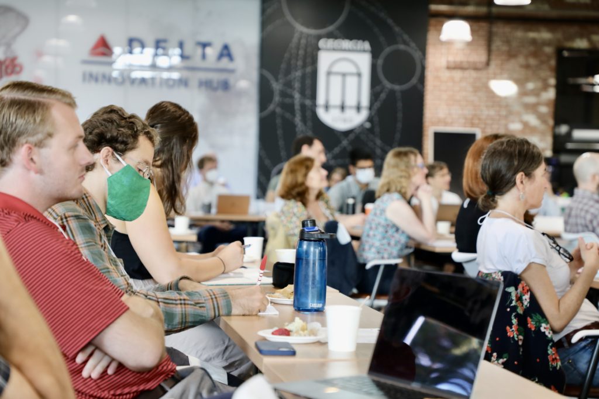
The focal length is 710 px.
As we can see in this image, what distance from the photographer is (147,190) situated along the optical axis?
228 cm

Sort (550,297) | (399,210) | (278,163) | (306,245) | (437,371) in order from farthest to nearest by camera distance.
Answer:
(278,163), (399,210), (550,297), (306,245), (437,371)

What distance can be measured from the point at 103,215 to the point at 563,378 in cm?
160

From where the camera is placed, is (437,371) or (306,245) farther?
(306,245)

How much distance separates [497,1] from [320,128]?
133 inches

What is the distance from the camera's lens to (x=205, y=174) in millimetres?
8516

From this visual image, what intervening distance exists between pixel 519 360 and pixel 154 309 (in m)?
1.31

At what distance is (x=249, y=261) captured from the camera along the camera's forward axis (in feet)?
10.4

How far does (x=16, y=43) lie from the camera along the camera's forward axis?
9.24m

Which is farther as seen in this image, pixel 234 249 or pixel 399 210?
pixel 399 210

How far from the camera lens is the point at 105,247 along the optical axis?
1894 mm

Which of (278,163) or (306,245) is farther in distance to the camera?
(278,163)

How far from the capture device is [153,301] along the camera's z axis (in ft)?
5.86

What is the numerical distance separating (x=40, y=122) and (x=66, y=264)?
300 millimetres

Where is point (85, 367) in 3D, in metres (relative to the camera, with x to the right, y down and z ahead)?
(-0.45, 0.35, 1.48)

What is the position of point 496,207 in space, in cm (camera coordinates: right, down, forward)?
(77, 3, 279)

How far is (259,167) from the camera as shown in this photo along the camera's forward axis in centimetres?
980

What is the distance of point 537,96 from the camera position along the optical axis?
10.9 meters

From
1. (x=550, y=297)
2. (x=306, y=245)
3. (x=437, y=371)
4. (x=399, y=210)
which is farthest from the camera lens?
(x=399, y=210)

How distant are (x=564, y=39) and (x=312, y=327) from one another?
10451mm

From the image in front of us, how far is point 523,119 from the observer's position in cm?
1091

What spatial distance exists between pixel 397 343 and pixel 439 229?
4646mm

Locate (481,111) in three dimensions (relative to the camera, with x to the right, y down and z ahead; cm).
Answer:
(278, -134, 1084)
